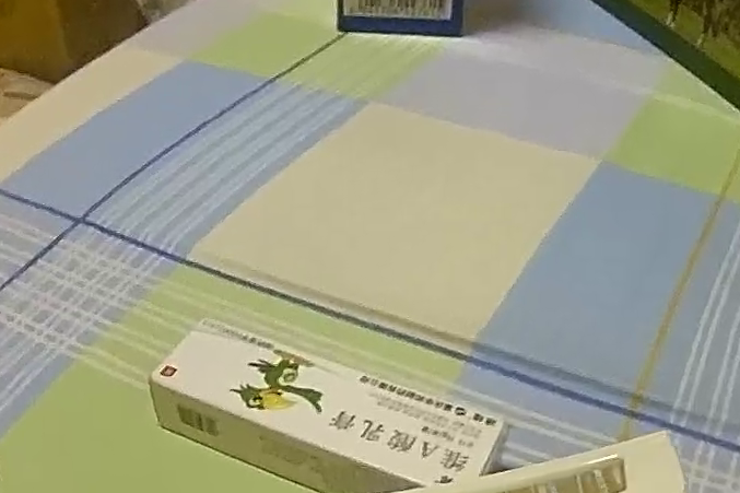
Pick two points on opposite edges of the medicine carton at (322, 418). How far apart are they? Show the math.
True size: about 4.5 cm
Edges: (302, 485), (340, 365)
Size in pixels = sqrt((340 - 302)^2 + (485 - 365)^2) = 126 px
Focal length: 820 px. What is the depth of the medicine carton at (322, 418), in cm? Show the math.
Distance from the camera = focal length * true size / size in pixels = 820 * 4.5 / 126 = 29.3 cm
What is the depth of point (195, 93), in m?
0.485
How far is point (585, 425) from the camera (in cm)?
31.6
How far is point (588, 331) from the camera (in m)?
0.354
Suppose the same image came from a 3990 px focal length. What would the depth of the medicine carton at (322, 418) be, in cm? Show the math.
Distance from the camera = focal length * true size / size in pixels = 3990 * 4.5 / 126 = 142.5 cm
